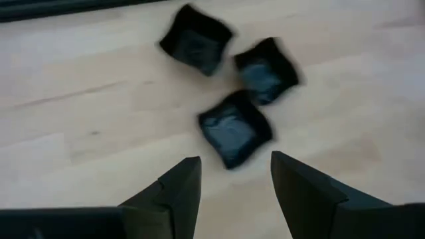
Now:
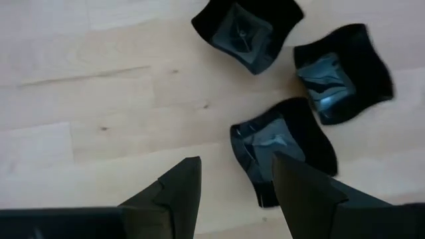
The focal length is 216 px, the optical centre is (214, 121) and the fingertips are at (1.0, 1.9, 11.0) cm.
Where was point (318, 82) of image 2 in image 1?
[254, 78]
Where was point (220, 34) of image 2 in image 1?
[179, 51]
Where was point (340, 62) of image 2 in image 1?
[266, 63]
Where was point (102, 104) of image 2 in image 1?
[91, 114]
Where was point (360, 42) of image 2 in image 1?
[273, 49]
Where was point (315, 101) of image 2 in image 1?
[253, 90]
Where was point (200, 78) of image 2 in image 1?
[168, 85]
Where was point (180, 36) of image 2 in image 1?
[148, 56]
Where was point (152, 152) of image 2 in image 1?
[139, 146]
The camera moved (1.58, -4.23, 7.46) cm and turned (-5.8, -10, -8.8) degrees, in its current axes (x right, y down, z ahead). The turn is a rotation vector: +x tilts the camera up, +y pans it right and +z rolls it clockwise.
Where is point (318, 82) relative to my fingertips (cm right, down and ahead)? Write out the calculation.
In image 1: (254, 78)
Lens distortion: small
Corrected for the turn = (254, 78) rotated by (5.8, 10, 8.8) degrees = (305, 62)
Disparity in y = 62 - 82 = -20 px
Pixels from centre = 62 - 121 = -59 px
Depth = (focal length × move down - pixels from centre × move ahead) / disparity = (216 × (-4.23) - (-59) × 7.46) / (-20) = (-913.68 - (-440.14)) / (-20) = -473.54 / (-20) = 23.7 cm
Right of the camera = (x - centre x) × depth / focal length = (318 - 214) × 23.7 / 216 = 11.4 cm
Down from the camera = (y - centre y) × depth / focal length = (82 - 121) × 23.7 / 216 = -4.3 cm
From the fingertips = (right, down, depth) - fingertips = (11.4, -4.3, 23.7) - (1.0, 1.9, 11.0) = (10.4, -6.2, 12.7) cm
If I closed now, would that point be between the fingertips? no
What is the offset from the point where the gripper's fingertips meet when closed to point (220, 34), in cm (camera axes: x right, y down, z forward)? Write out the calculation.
In image 1: (179, 51)
Lens distortion: small
Corrected for the turn = (179, 51) rotated by (5.8, 10, 8.8) degrees = (229, 25)
Disparity in x = 229 - 220 = 9 px, too small to triangulate
Estimated depth ≈ 21.2 cm
Right of the camera = (x - centre x) × depth / focal length = (220 - 214) × 21.2 / 216 = 0.6 cm
Down from the camera = (y - centre y) × depth / focal length = (34 - 121) × 21.2 / 216 = -8.5 cm
From the fingertips = (right, down, depth) - fingertips = (0.6, -8.5, 21.2) - (1.0, 1.9, 11.0) = (-0.4, -10.4, 10.2) cm
If I closed now, would that point be between the fingertips? no
